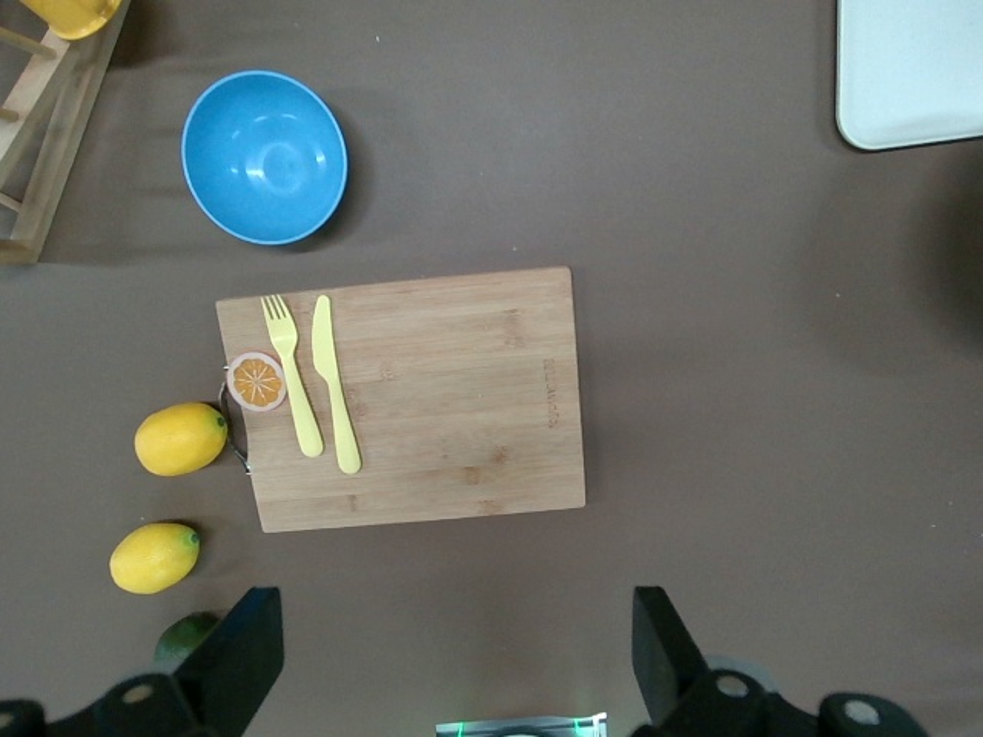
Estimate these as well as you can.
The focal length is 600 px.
Query: Is the cutting board @ <458, 364> less likely than the orange @ <254, 376> to fit entirely within the robot hand?
Result: yes
Query: Suppose the right arm holds the cutting board @ <458, 364> and the left arm holds the orange @ <254, 376>, each across its width. Which arm has its fingers farther apart, left arm or right arm?
Result: right arm
Query: To retreat from the orange @ <254, 376>, should a gripper at the image's centre head right or left in the picture?
Result: right
